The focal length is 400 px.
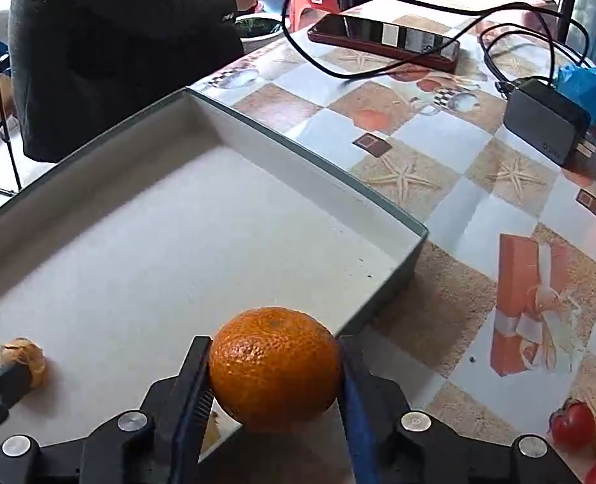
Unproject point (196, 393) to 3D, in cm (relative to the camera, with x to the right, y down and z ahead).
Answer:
(-2.4, 3.6, 8.7)

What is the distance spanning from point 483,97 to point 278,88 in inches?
7.31

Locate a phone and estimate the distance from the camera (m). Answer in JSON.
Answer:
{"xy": [383, 39], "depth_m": 0.368}

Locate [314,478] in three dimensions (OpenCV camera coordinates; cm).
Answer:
(0.8, 10.1, 14.7)

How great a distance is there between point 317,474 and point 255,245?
126 mm

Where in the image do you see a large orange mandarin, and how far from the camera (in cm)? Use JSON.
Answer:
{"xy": [274, 368], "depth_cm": 9.5}

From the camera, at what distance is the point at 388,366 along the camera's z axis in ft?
0.580

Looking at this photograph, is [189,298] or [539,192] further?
[539,192]

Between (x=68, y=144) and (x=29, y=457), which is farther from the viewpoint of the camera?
(x=68, y=144)

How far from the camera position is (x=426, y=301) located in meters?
0.197

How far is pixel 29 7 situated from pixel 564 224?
3.006 ft

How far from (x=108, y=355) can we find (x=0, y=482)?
0.140 m

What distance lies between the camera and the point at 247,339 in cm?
10.0

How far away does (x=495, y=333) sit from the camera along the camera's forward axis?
18.2 cm

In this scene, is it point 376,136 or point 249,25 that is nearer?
point 376,136

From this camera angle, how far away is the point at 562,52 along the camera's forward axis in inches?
15.18

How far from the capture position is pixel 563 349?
0.566ft

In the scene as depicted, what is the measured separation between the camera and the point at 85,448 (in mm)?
62

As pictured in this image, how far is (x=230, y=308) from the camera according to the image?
197 mm
